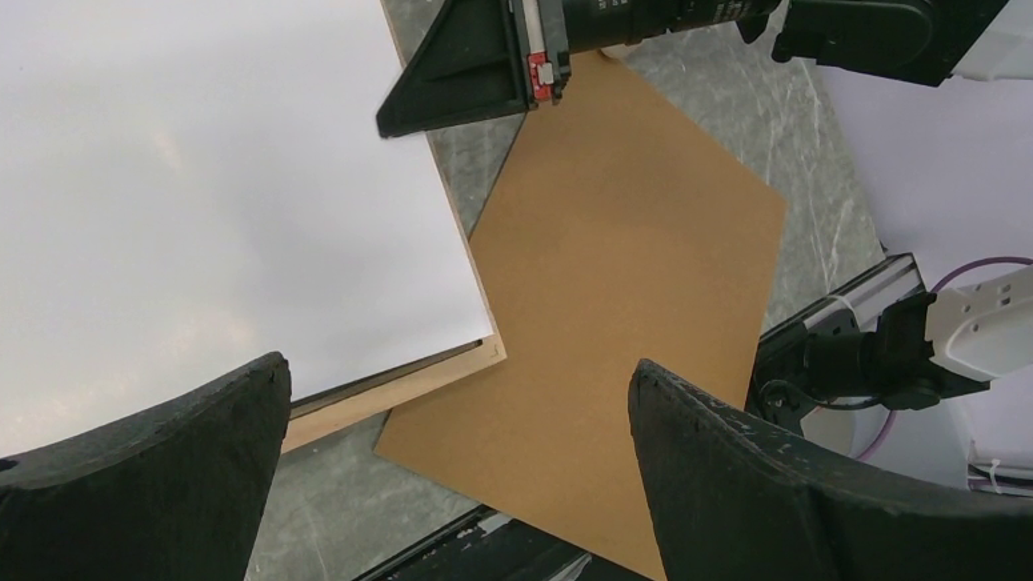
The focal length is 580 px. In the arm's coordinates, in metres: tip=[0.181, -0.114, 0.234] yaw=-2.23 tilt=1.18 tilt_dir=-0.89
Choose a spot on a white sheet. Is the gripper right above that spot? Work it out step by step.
White sheet: pixel (179, 221)
Going straight down, the gripper lands at: (285, 402)
Offset right in the picture ≈ -0.069 m
Offset up in the picture ≈ 0.100 m
Picture right, in the arm's axes = (cos(yaw), sin(yaw)) = (cos(-2.23), sin(-2.23)) = (-0.612, -0.790)
Picture up, in the arm's axes = (-sin(yaw), cos(yaw)) = (0.790, -0.612)
Move = offset right × picture right + offset up × picture up = -0.069 × (-0.612, -0.790) + 0.100 × (0.790, -0.612) = (0.121, -0.007) m
New position = tip + move = (0.181, -0.114) + (0.121, -0.007) = (0.302, -0.121) m
Length of the move = √(0.121² + (-0.007)²) = 0.121 m
Lined up (within 0.02 m)? 0.121 ≥ 0.02, so no
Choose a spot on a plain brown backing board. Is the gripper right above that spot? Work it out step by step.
Plain brown backing board: pixel (627, 236)
Going straight down, the gripper lands at: (285, 402)
Offset right in the picture ≈ 0.270 m
Offset up in the picture ≈ 0.151 m
Picture right, in the arm's axes = (cos(yaw), sin(yaw)) = (cos(-2.23), sin(-2.23)) = (-0.612, -0.790)
Picture up, in the arm's axes = (-sin(yaw), cos(yaw)) = (0.790, -0.612)
Move = offset right × picture right + offset up × picture up = 0.270 × (-0.612, -0.790) + 0.151 × (0.790, -0.612) = (-0.046, -0.306) m
New position = tip + move = (0.181, -0.114) + (-0.046, -0.306) = (0.135, -0.420) m
Length of the move = √((-0.046)² + (-0.306)²) = 0.309 m
Lined up (within 0.02 m)? 0.309 ≥ 0.02, so no
